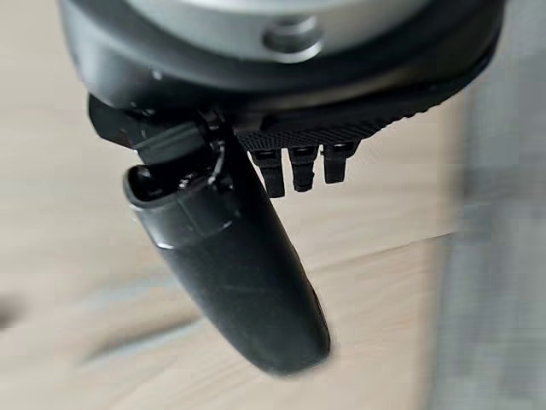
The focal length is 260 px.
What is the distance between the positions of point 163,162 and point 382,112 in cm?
5.3

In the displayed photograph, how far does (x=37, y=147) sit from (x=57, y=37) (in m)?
0.10

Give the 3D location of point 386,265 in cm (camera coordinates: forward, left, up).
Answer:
(52.6, -23.2, -10.5)

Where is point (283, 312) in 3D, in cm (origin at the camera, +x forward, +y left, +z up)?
(6.7, -0.3, -2.6)

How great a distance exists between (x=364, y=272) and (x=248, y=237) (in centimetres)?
48.7

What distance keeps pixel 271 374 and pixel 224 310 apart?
29mm

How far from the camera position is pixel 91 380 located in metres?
0.25

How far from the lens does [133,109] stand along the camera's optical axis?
5.4 centimetres

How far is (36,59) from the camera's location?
0.716 feet

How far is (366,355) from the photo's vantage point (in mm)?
532

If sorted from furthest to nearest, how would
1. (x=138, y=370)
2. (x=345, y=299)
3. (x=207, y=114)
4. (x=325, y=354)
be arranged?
(x=345, y=299) → (x=138, y=370) → (x=325, y=354) → (x=207, y=114)

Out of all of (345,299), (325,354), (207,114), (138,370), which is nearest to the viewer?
(207,114)

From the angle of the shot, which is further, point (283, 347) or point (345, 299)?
point (345, 299)

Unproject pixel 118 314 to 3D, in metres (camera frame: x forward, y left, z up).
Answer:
(0.264, 0.156, -0.103)

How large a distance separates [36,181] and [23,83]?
83mm

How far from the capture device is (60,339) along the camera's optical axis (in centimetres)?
23.8

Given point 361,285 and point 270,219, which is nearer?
point 270,219

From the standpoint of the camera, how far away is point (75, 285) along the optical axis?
0.24m

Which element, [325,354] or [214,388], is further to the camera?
[214,388]

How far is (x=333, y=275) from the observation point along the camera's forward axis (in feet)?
1.50

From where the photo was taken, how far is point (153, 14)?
0.131 ft

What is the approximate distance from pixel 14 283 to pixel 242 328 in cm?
26.9

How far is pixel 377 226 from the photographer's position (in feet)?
1.64
